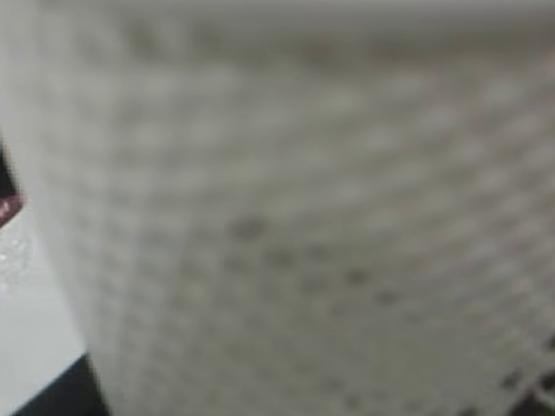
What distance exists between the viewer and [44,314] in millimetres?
403

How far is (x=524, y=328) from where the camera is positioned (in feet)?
0.22

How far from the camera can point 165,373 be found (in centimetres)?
7.1

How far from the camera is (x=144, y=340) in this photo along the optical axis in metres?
0.07

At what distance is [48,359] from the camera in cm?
37.4

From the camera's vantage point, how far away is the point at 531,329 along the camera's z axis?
0.07m
